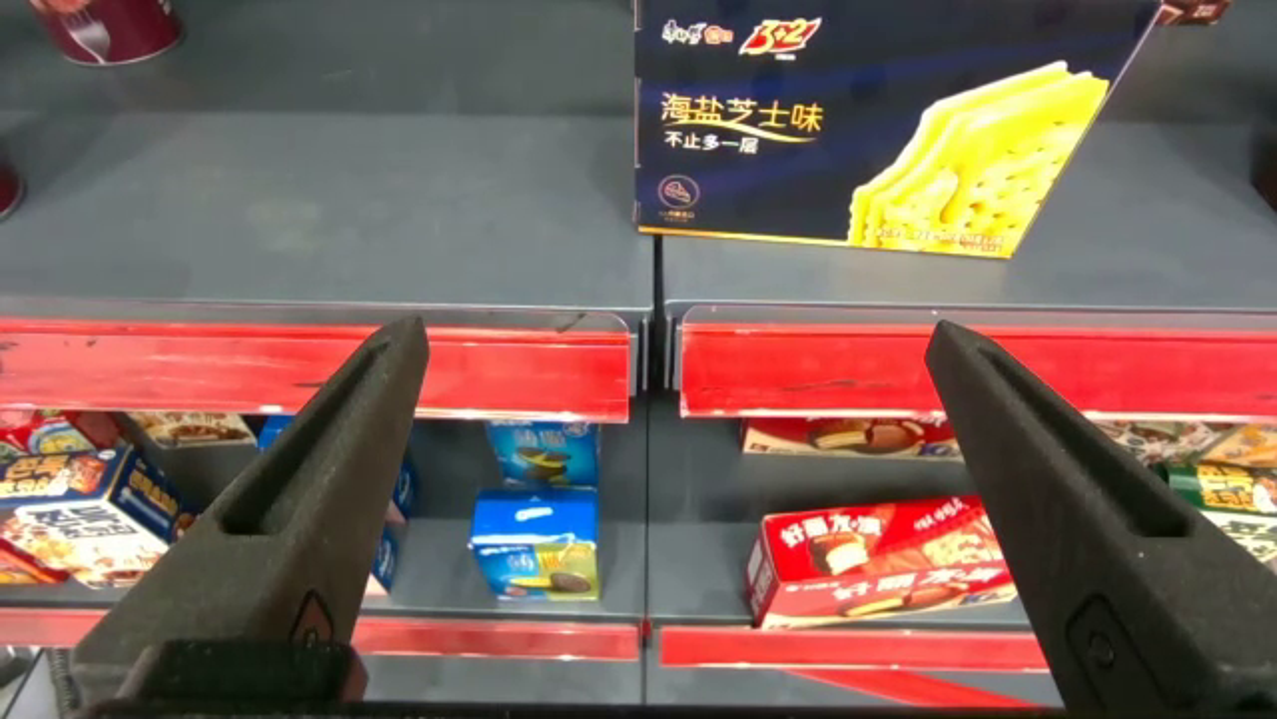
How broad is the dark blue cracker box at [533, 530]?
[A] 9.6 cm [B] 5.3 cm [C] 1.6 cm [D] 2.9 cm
[A] 9.6 cm
